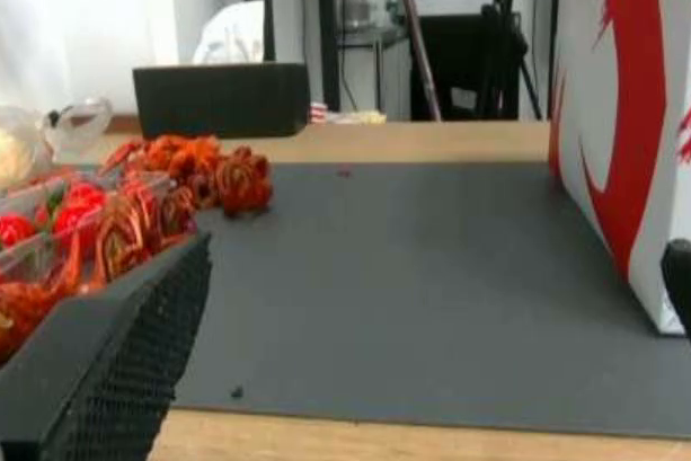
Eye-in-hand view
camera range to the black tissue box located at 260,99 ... 76.7 centimeters
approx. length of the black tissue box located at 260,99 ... 24.1 centimeters
